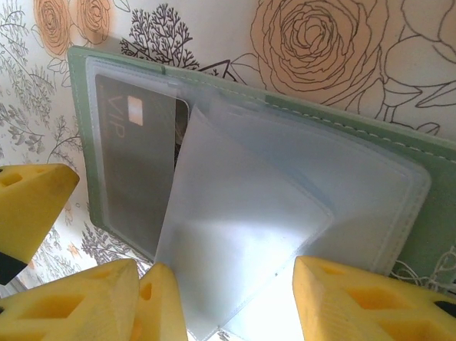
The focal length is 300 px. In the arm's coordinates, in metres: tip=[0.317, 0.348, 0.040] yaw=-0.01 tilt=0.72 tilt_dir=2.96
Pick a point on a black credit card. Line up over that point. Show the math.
Black credit card: at (143, 122)
Where the gripper would land: (241, 250)
Error right in the image ≈ -0.049 m
Error up in the image ≈ 0.039 m
Image right, in the arm's axes = (cos(yaw), sin(yaw)) = (cos(-0.01), sin(-0.01)) = (1.000, -0.010)
Image up, in the arm's axes = (-sin(yaw), cos(yaw)) = (0.010, 1.000)
Move = error right × image right + error up × image up = -0.049 × (1.000, -0.010) + 0.039 × (0.010, 1.000) = (-0.049, 0.039) m
Goal = tip + move = (0.317, 0.348) + (-0.049, 0.039) = (0.268, 0.387) m
Distance to move = √((-0.049)² + 0.039²) = 0.063 m
Lined up already (within 0.02 m)? 0.063 ≥ 0.02, so no
